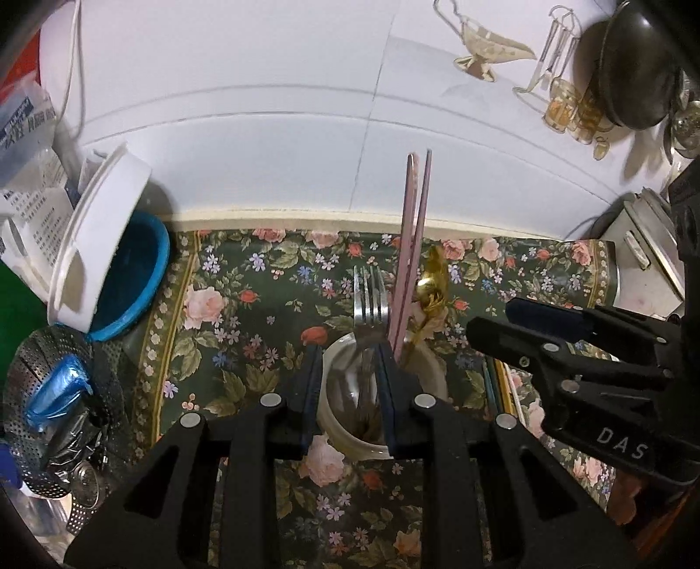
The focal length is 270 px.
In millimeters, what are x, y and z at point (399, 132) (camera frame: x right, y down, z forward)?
(53, -161, 256)

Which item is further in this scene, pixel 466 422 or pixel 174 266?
pixel 174 266

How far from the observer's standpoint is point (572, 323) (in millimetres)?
114

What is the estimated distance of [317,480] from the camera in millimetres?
191

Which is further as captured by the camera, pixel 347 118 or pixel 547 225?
pixel 547 225

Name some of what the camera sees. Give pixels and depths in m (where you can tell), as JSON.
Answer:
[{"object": "bench", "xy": [245, 315], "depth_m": 0.275}, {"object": "gold spoon", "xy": [431, 285]}, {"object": "white ceramic cup", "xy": [345, 442], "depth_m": 0.141}, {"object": "steel fork", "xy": [371, 301]}]

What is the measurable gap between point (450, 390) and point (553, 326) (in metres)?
0.166

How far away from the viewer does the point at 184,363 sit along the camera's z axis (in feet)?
0.753

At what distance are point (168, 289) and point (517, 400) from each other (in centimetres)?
43.7

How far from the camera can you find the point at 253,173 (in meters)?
0.276

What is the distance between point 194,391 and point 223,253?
178 mm

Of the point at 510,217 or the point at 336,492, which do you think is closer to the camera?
the point at 336,492

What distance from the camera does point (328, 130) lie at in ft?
0.811

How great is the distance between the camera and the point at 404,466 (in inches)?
8.21

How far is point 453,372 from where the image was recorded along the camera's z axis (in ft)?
0.907

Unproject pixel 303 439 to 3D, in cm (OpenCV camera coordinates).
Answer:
(-1.3, 4.5, 6.7)

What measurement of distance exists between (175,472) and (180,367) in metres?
0.227

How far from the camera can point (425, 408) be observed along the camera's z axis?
0.070 m
